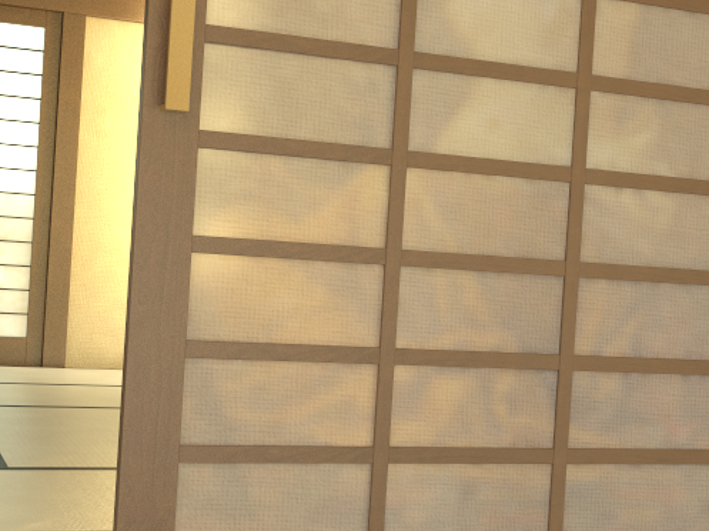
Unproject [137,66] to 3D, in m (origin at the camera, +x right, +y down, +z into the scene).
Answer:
(-1.39, -1.28, 8.15)

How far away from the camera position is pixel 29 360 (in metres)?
7.94

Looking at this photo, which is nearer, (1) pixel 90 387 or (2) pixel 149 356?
(2) pixel 149 356

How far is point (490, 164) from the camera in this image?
2362 mm

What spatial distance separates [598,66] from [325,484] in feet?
3.13

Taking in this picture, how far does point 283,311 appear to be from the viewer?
7.32ft

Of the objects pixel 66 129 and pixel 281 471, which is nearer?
pixel 281 471

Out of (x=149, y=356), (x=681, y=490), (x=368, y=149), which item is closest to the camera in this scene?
(x=149, y=356)

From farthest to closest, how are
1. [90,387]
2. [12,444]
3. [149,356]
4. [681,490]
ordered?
[90,387] → [12,444] → [681,490] → [149,356]

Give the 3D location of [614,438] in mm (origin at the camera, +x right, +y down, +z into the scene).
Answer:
(510, 340, 2476)

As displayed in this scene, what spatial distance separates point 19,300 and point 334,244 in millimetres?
6041

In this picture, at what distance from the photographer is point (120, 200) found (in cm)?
813

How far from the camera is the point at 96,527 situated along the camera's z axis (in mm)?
3410

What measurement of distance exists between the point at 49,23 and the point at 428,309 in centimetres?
618

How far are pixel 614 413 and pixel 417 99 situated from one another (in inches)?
28.8

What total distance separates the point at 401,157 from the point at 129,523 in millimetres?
800

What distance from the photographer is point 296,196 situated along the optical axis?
7.33ft

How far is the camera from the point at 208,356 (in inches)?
85.8

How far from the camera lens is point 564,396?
2.43 metres

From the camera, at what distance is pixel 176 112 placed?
2128mm

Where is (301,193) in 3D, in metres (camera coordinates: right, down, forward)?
(-0.09, -0.13, 2.24)

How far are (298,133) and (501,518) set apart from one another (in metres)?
0.82

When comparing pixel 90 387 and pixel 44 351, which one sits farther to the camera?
pixel 44 351
